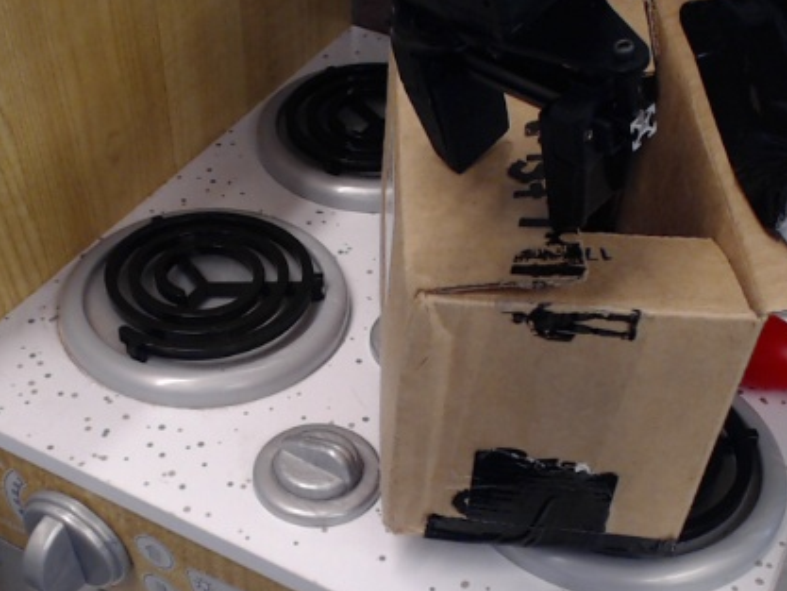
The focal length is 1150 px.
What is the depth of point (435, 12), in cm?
33.9
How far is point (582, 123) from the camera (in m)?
0.316
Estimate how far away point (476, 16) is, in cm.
32.1
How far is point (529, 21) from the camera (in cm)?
32.0
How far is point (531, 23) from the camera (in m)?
0.321
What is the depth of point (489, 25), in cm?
31.9
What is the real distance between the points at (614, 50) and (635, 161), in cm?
5.0
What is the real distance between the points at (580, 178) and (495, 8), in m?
0.054
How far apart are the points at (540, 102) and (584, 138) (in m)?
0.025
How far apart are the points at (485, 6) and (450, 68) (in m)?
0.050
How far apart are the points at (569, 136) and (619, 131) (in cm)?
1.4
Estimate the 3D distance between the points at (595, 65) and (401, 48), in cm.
7.8
